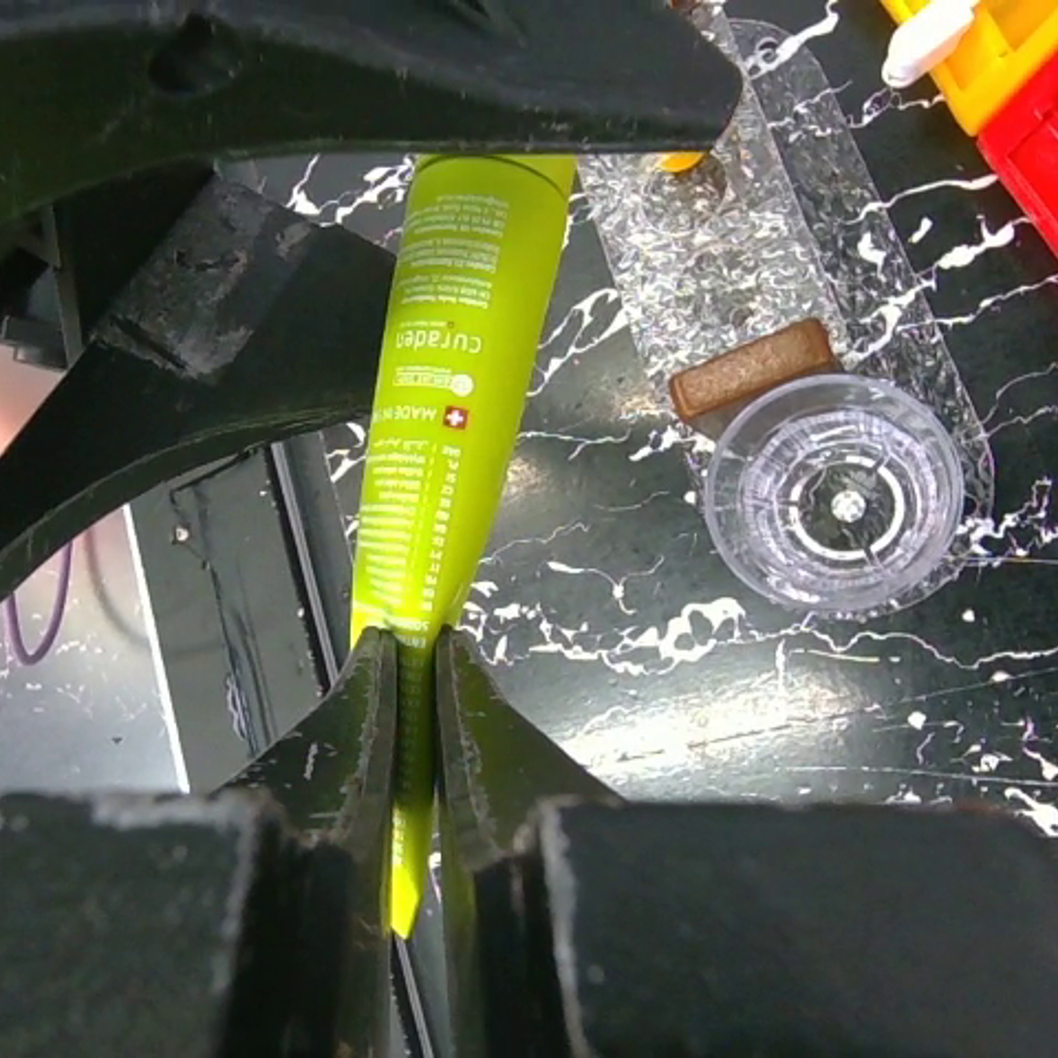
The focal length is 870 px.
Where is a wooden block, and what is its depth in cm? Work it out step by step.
Location: (754, 366)
Edges: (678, 412), (829, 345)
Apparent size = √((829 − 678)² + (412 − 345)²) = 165 px
Actual size ≈ 5.8 cm
Distance = focal length × actual size ÷ apparent size = 870 × 5.8 ÷ 165 = 30.6 cm
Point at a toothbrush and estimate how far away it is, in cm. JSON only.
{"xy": [924, 47], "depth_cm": 32.5}
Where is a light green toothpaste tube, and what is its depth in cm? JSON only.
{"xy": [452, 287], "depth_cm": 14.2}
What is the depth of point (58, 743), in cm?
63.0
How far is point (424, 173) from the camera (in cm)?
14.9
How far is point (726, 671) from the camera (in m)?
0.404
